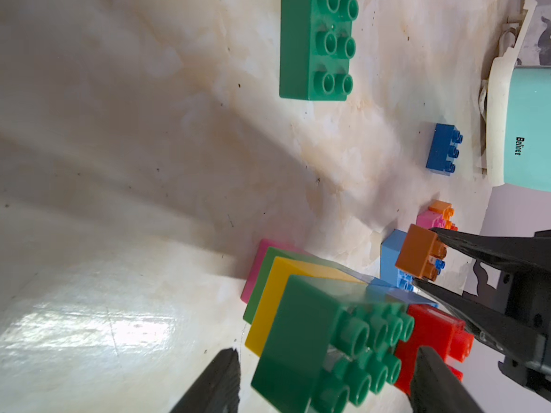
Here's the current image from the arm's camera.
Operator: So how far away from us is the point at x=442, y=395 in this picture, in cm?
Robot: around 7.1 cm
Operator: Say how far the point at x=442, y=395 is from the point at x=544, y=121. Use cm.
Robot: around 49.5 cm
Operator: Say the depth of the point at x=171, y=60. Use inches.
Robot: around 4.4 in
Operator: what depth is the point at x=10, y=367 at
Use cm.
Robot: around 10.5 cm
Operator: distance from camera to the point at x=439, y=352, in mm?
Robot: around 119 mm
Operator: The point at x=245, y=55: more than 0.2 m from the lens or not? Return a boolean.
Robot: false
